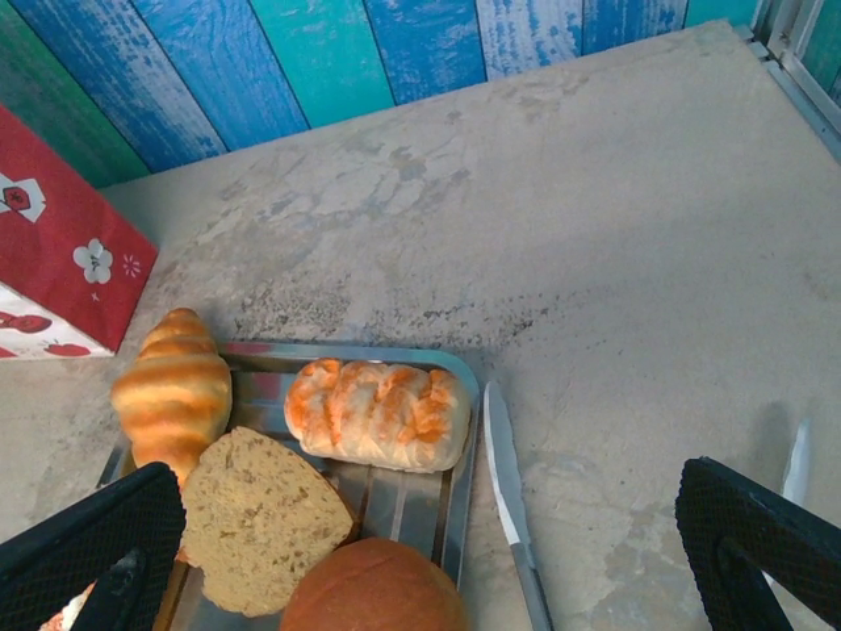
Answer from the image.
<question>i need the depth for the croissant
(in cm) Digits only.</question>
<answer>33.4</answer>
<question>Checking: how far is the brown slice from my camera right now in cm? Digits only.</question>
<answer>30.1</answer>
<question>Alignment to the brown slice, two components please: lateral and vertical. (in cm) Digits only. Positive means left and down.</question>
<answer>9.7, 17.3</answer>
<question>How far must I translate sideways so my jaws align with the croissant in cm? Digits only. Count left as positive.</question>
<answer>16.7</answer>
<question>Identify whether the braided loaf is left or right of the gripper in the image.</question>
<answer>left</answer>
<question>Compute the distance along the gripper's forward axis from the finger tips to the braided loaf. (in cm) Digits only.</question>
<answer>15.7</answer>
